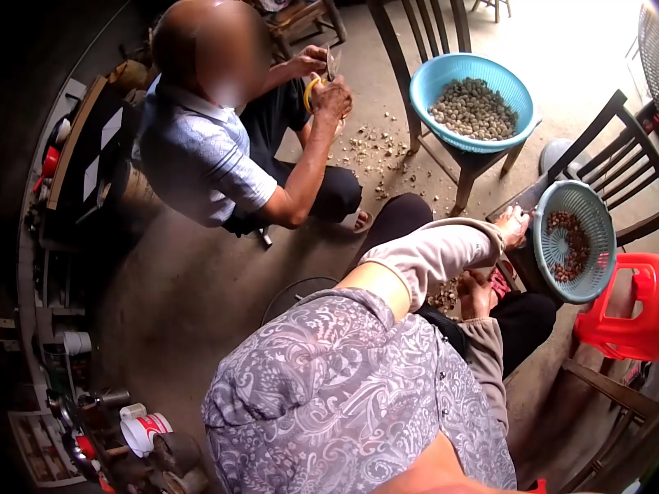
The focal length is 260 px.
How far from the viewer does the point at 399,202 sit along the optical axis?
53.0 cm

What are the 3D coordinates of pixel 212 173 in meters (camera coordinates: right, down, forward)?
(-0.220, -0.136, 0.427)

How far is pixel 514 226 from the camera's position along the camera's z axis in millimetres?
408

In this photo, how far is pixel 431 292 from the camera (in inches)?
33.72

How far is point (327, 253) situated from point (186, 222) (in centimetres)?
80.3

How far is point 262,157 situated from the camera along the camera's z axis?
73.9 cm

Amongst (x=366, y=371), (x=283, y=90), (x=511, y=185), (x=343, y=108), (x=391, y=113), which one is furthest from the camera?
(x=391, y=113)

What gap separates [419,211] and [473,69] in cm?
48.4

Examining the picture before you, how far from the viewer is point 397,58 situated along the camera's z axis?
51.4 cm

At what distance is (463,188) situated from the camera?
2.355 ft

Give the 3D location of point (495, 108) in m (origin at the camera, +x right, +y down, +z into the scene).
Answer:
(0.458, -0.387, 0.517)

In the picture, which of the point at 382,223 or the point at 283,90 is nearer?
the point at 382,223

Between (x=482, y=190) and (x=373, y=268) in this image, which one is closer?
(x=373, y=268)

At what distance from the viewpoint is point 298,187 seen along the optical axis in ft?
1.728

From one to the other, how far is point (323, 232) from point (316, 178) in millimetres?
468

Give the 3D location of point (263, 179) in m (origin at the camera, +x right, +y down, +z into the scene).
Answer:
(-0.136, -0.137, 0.498)

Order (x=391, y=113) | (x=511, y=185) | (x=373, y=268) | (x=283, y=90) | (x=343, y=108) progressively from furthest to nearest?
(x=391, y=113) > (x=511, y=185) > (x=283, y=90) > (x=343, y=108) > (x=373, y=268)

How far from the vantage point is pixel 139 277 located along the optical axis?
4.412 ft

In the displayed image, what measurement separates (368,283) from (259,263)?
3.035 feet

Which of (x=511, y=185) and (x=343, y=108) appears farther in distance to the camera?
(x=511, y=185)

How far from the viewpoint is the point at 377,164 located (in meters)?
0.989

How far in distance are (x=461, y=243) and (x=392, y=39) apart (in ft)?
1.756

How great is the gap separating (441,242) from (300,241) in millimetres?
756
